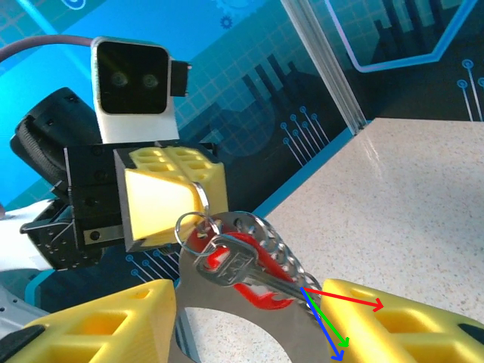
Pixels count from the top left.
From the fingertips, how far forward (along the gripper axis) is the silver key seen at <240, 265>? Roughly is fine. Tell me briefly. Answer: Close to 3 centimetres.
